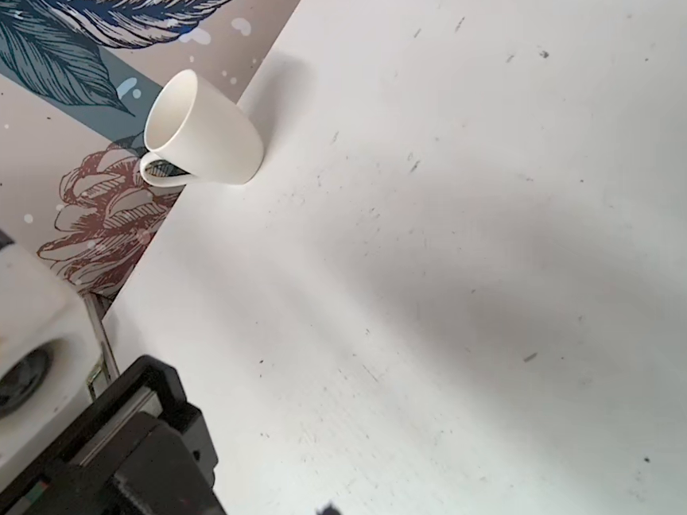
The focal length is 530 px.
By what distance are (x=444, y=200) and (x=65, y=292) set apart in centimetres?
31.7

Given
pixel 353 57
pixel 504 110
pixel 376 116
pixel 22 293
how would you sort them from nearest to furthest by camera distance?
pixel 22 293
pixel 504 110
pixel 376 116
pixel 353 57

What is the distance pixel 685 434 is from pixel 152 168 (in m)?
0.461

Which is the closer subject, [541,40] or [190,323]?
[541,40]

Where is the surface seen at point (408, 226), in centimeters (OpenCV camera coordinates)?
(4.4, -2.2, 40.2)

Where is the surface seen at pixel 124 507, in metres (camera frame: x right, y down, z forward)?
(-0.062, 0.065, 0.145)

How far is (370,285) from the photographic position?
0.406 m

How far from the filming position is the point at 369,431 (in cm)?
36.5

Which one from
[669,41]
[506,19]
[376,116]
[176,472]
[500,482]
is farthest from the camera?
[376,116]

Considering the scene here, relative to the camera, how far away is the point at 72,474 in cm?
14.4

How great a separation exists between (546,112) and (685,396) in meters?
0.176

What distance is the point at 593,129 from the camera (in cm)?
34.4

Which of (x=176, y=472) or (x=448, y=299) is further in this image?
(x=448, y=299)

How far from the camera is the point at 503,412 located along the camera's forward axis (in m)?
0.319

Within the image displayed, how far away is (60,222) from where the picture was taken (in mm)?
623

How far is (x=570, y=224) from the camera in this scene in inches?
13.11

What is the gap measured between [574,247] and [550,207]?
2.9cm

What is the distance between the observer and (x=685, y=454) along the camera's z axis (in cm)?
26.8

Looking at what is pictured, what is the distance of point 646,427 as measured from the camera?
28.0 cm

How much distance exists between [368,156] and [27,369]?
14.61 inches

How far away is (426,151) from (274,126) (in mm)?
198

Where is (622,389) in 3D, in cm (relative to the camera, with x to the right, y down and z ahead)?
(13.4, 6.0, 29.0)

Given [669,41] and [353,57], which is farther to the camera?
[353,57]
